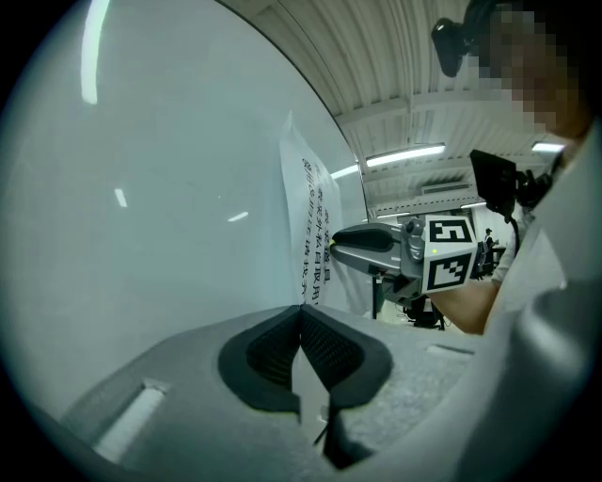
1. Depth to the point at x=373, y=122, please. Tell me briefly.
The point at x=373, y=122 sits 151.6 centimetres from the camera.
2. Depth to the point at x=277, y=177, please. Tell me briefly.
The point at x=277, y=177 sits 14.4 centimetres from the camera.
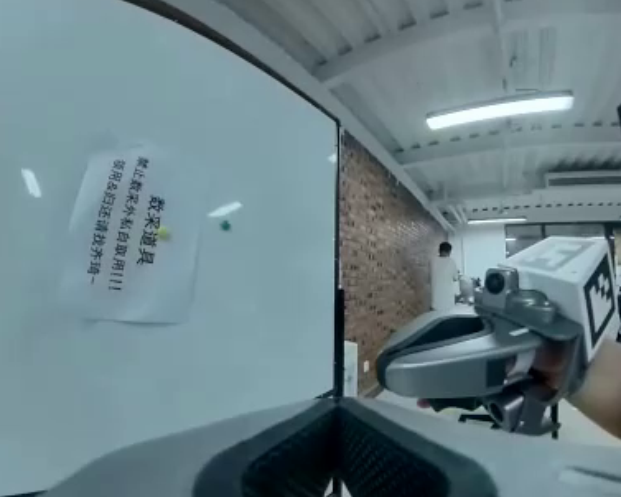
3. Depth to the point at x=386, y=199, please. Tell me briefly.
The point at x=386, y=199 sits 268.6 centimetres from the camera.
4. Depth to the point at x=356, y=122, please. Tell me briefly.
The point at x=356, y=122 sits 226.0 centimetres from the camera.
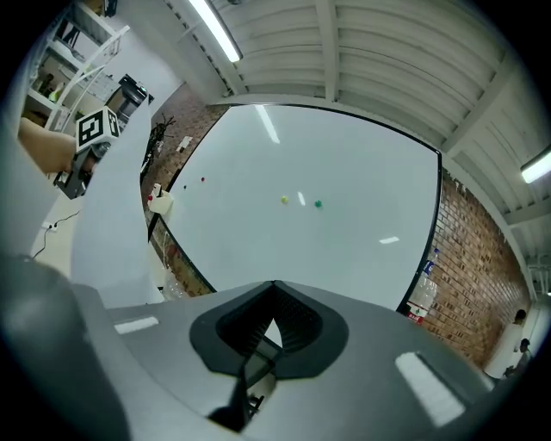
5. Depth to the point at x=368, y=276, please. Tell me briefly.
The point at x=368, y=276 sits 28.2 centimetres from the camera.
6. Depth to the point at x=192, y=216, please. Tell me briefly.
The point at x=192, y=216 sits 53.3 centimetres from the camera.
